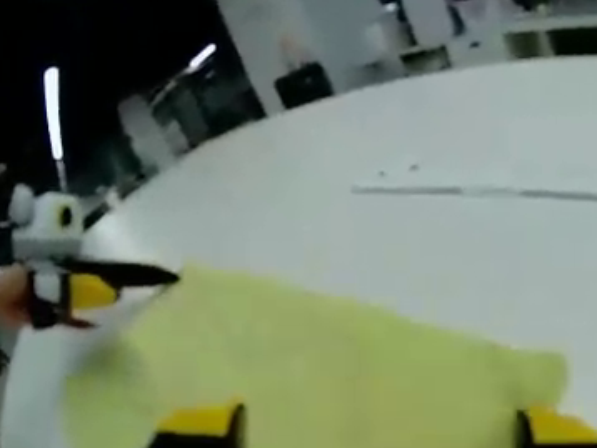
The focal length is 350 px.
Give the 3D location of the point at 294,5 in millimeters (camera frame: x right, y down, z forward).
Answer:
(-119, -1709, 2375)

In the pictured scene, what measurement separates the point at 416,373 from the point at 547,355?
0.199ft

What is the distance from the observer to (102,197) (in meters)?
4.998

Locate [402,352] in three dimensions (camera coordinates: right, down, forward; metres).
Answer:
(0.049, 0.063, 0.156)

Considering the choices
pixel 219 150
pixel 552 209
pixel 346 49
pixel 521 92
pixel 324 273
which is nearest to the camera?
pixel 552 209

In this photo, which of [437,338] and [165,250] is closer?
[437,338]

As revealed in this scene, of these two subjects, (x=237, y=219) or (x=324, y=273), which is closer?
(x=324, y=273)

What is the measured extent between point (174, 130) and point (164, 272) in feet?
18.928

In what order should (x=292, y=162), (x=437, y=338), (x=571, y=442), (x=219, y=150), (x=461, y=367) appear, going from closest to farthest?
(x=571, y=442), (x=461, y=367), (x=437, y=338), (x=292, y=162), (x=219, y=150)

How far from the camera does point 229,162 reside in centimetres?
89.6

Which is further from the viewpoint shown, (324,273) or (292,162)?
(292,162)

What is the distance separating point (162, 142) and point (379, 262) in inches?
232.61

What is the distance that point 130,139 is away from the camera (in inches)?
204.80

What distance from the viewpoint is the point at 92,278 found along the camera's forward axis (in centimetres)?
25.1

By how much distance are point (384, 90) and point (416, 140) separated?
52.5 centimetres

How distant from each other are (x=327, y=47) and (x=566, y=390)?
2.827 metres

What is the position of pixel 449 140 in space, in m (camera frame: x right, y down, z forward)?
(0.171, -0.100, 0.371)

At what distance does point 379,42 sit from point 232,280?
2448 millimetres

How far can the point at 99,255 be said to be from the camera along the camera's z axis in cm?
77.5

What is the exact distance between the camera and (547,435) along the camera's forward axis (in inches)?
2.67

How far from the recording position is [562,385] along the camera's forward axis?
0.327ft

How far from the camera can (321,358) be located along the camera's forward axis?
179mm

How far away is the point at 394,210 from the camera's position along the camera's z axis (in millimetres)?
291
